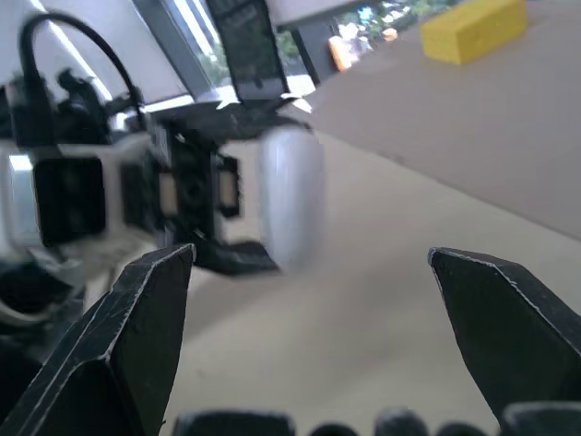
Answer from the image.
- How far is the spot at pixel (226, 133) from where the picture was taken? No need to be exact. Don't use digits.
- one hundred sixty-nine millimetres
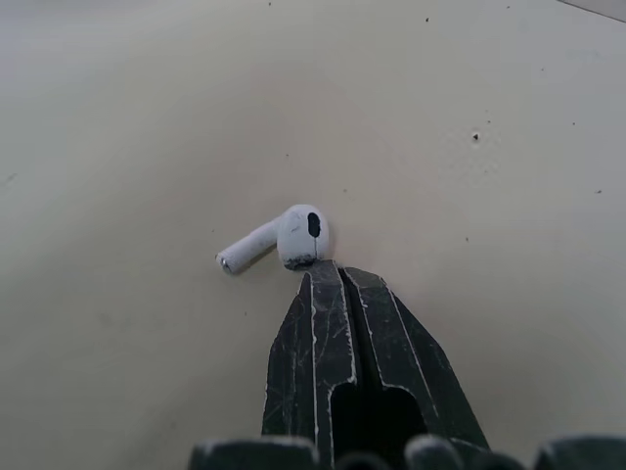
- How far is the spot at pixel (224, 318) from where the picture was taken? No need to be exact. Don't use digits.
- ninety-four millimetres
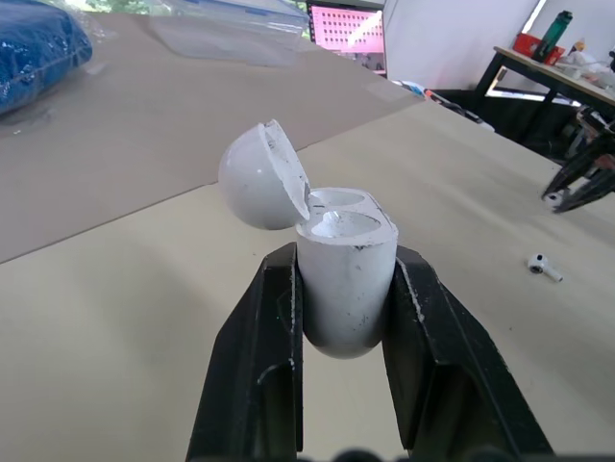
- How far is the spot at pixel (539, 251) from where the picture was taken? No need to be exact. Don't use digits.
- three hundred forty-six millimetres
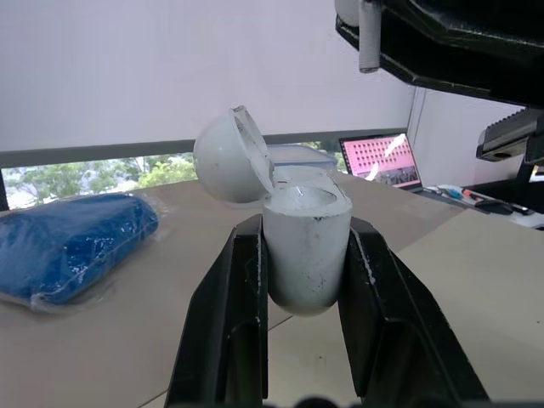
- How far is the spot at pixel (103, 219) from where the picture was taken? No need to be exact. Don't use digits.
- three hundred four millimetres
